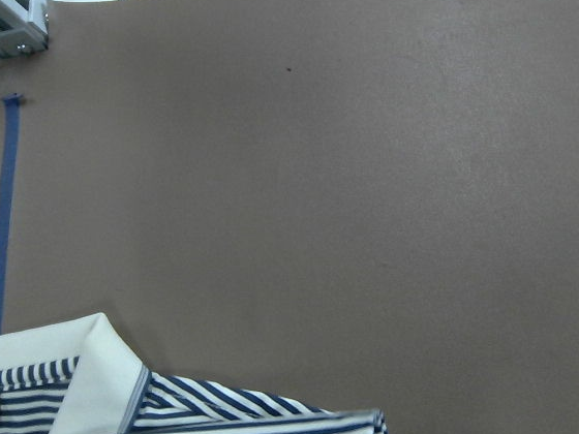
- Find the distance between the surface at x=323, y=309 and the camera.
- 9.4 inches
- camera to the surface at x=150, y=372 distance pls
- 9.8 inches
- What's the 3D distance the surface at x=314, y=84 to the surface at x=323, y=309?
- 5.0 inches
- camera to the surface at x=354, y=121 distance pls
- 10.4 inches
- i need the depth for the surface at x=408, y=189
- 9.7 inches
